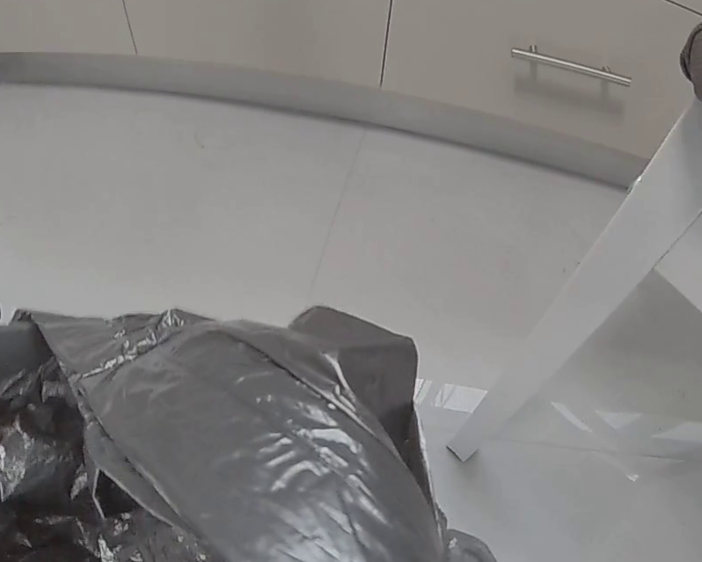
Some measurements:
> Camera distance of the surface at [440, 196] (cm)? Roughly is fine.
about 65cm
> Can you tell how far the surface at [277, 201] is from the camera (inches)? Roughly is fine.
about 25in
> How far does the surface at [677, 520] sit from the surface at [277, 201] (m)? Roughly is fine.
about 0.65m
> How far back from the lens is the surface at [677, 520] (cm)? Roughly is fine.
about 40cm
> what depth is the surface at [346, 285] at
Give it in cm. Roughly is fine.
about 56cm
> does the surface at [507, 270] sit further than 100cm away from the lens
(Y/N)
N
